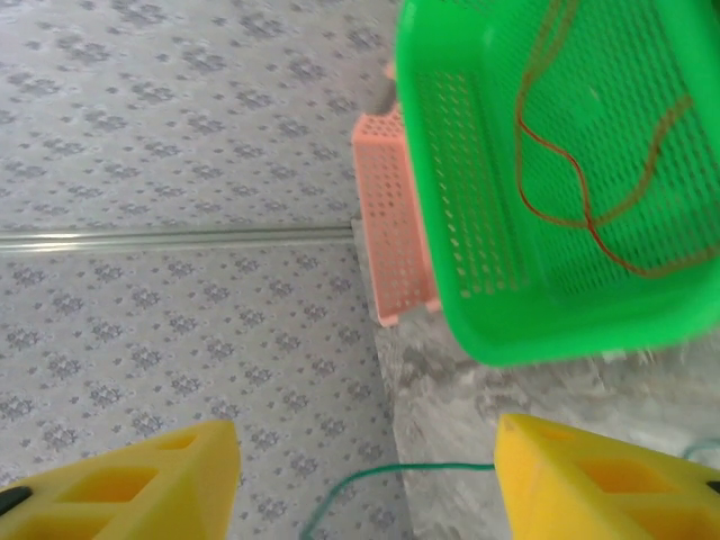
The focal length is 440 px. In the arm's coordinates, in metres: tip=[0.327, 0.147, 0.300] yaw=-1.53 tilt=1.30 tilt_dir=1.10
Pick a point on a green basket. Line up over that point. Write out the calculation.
Green basket: pixel (531, 291)
Spot straight below the gripper: right of the image
Gap right in the image ≈ -0.250 m
Gap up in the image ≈ 0.030 m
Image right, in the arm's axes = (cos(yaw), sin(yaw)) = (cos(-1.53), sin(-1.53)) = (0.041, -0.999)
Image up, in the arm's axes = (-sin(yaw), cos(yaw)) = (0.999, 0.041)
Move = gap right * image right + gap up * image up = -0.250 * (0.041, -0.999) + 0.030 * (0.999, 0.041) = (0.020, 0.251) m
Goal = tip + move = (0.327, 0.147) + (0.020, 0.251) = (0.347, 0.398) m
Length of the move = sqrt(0.020^2 + 0.251^2) = 0.252 m
Lined up before the move (within 0.02 m)? 0.252 >= 0.02, so no
